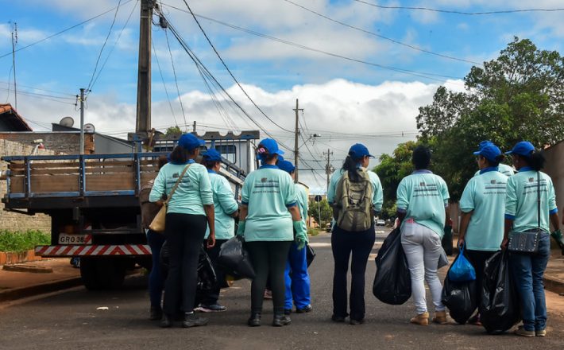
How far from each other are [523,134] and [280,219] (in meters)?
18.6

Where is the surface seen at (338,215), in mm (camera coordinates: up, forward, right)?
(-390, 6730, 553)

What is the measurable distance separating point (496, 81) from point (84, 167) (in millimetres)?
21694

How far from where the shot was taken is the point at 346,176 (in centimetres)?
676

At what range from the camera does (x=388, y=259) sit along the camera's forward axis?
687 cm

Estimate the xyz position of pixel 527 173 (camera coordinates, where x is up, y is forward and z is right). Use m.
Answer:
(0.02, 6.34, 2.25)

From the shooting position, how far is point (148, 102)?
16.4 meters

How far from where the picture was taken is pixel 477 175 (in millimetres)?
6820

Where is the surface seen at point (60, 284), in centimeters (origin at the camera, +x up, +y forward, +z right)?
(-174, 1099, -352)

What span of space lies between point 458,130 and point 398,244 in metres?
18.1

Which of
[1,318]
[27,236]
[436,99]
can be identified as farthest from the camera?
[436,99]

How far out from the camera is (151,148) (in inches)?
581

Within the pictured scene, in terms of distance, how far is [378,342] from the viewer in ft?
19.3

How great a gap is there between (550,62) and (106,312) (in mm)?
22620

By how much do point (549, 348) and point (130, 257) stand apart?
5.96 meters

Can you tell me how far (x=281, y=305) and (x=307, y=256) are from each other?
60.1 inches

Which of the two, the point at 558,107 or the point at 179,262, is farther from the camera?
the point at 558,107

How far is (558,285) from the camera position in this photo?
35.8 feet

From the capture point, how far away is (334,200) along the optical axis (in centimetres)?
680

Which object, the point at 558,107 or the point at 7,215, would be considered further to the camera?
the point at 558,107

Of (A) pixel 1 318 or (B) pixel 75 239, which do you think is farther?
(B) pixel 75 239

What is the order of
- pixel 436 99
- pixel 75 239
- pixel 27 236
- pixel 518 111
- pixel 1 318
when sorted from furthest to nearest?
pixel 436 99 → pixel 518 111 → pixel 27 236 → pixel 75 239 → pixel 1 318

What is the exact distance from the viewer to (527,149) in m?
6.37
